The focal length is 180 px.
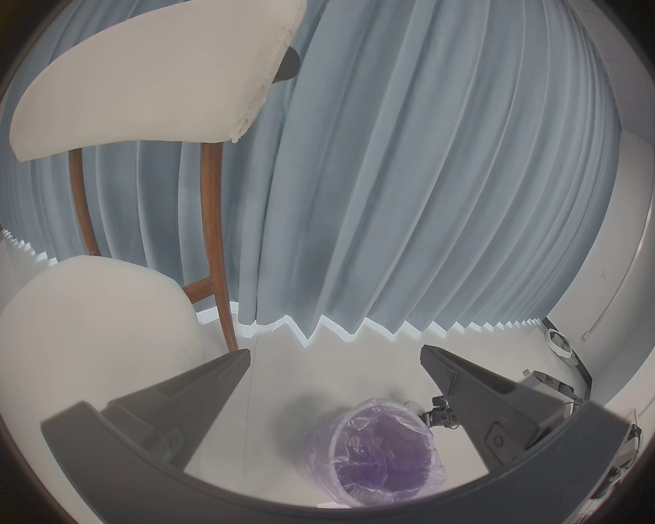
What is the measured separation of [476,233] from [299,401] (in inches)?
32.77

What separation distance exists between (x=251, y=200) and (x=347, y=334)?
0.64 meters

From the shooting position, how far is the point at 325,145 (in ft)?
1.37

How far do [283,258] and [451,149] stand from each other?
614 mm

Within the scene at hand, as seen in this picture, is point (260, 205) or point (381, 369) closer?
point (260, 205)

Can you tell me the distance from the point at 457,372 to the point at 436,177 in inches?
19.71

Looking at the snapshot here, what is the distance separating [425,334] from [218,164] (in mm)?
1057

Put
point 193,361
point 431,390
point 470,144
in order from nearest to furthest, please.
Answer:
1. point 193,361
2. point 470,144
3. point 431,390

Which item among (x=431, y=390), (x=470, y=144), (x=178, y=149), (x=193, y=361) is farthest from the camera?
(x=431, y=390)

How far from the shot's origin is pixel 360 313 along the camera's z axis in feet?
2.24

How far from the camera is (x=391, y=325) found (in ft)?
2.57

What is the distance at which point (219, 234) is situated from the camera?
0.25 metres

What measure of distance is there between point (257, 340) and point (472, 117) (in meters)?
1.03

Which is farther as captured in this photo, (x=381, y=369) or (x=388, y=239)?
(x=381, y=369)

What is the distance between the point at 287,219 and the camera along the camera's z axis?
44.8cm

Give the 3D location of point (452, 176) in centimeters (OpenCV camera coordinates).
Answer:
(38.6, -26.4, 47.0)

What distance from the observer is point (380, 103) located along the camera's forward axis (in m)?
0.30

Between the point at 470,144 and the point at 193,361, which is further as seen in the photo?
the point at 470,144

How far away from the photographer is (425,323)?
80.6 centimetres

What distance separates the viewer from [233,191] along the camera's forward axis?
424 mm

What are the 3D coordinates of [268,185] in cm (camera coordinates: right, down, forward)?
(-13.3, -17.3, 38.8)

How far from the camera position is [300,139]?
13.47 inches

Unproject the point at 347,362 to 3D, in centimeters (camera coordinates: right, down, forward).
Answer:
(7.5, 37.9, 64.4)
